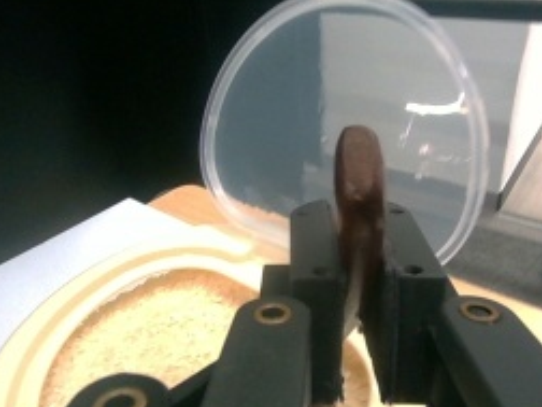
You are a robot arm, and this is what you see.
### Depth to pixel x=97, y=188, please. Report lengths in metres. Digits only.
1.330

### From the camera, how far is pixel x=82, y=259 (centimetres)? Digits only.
53.6

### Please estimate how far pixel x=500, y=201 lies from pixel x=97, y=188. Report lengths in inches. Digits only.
55.1

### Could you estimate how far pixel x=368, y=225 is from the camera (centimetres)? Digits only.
8.2

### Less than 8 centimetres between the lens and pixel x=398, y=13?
no

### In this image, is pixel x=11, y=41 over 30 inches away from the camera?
yes

